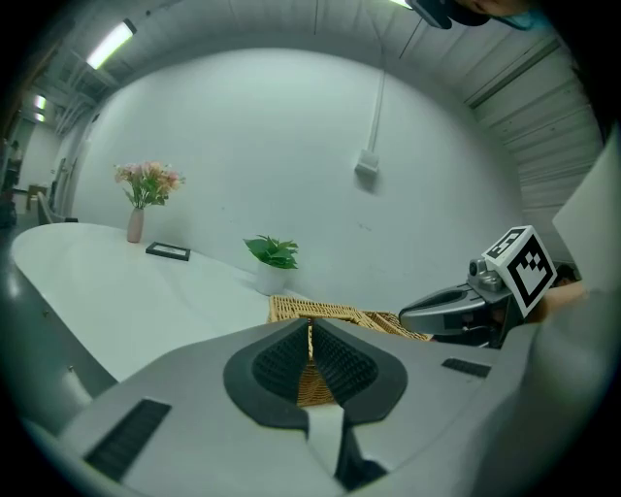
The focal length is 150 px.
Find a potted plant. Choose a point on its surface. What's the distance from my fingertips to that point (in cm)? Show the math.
Where the fingertips would meet: at (321, 314), depth: about 11.0 cm
Potted plant: at (275, 254), depth: about 40.9 cm
Ahead = object depth - fingertip depth = 40.9 - 11.0 = 29.9 cm
Right of the fingertips: about -11.1 cm
Down from the fingertips: about -3.0 cm
Total distance = sqrt(ahead^2 + right^2 + down^2) = sqrt(29.9^2 + (-11.1)^2 + (-3.0)^2) = 32.0 cm
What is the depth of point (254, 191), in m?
0.567
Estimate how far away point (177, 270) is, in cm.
33.9
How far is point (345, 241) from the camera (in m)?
0.587
